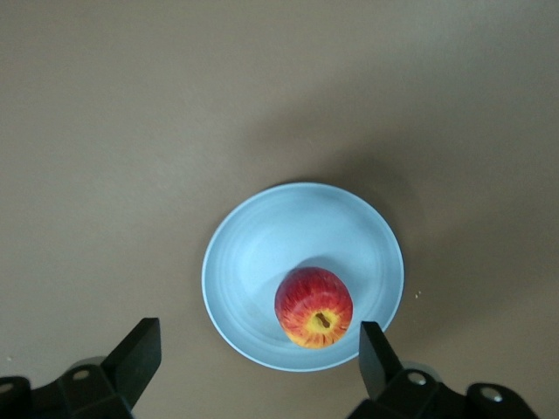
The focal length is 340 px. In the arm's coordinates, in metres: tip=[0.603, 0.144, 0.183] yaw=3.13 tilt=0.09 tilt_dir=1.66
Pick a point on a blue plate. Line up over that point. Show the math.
Blue plate: pixel (292, 226)
Going straight down, the gripper lands at: (270, 242)
Gap right in the picture ≈ 0.023 m
Gap up in the picture ≈ 0.017 m
Picture right, in the arm's axes = (cos(yaw), sin(yaw)) = (cos(3.13), sin(3.13)) = (-1.000, 0.012)
Picture up, in the arm's axes = (-sin(yaw), cos(yaw)) = (-0.012, -1.000)
Move = gap right × picture right + gap up × picture up = 0.023 × (-1.000, 0.012) + 0.017 × (-0.012, -1.000) = (-0.023, -0.017) m
Target = tip + move = (0.603, 0.144) + (-0.023, -0.017) = (0.580, 0.127) m
Distance to move = √((-0.023)² + (-0.017)²) = 0.029 m
Lined up before moving (within 0.02 m)? 0.029 ≥ 0.02, so no
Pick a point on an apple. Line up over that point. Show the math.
Apple: pixel (313, 305)
Going straight down, the gripper lands at: (270, 242)
Gap right in the picture ≈ 0.038 m
Gap up in the picture ≈ -0.042 m
Picture right, in the arm's axes = (cos(yaw), sin(yaw)) = (cos(3.13), sin(3.13)) = (-1.000, 0.012)
Picture up, in the arm's axes = (-sin(yaw), cos(yaw)) = (-0.012, -1.000)
Move = gap right × picture right + gap up × picture up = 0.038 × (-1.000, 0.012) + (-0.042) × (-0.012, -1.000) = (-0.037, 0.042) m
Target = tip + move = (0.603, 0.144) + (-0.037, 0.042) = (0.566, 0.186) m
Distance to move = √((-0.037)² + 0.042²) = 0.056 m
Lined up before moving (within 0.02 m)? 0.056 ≥ 0.02, so no
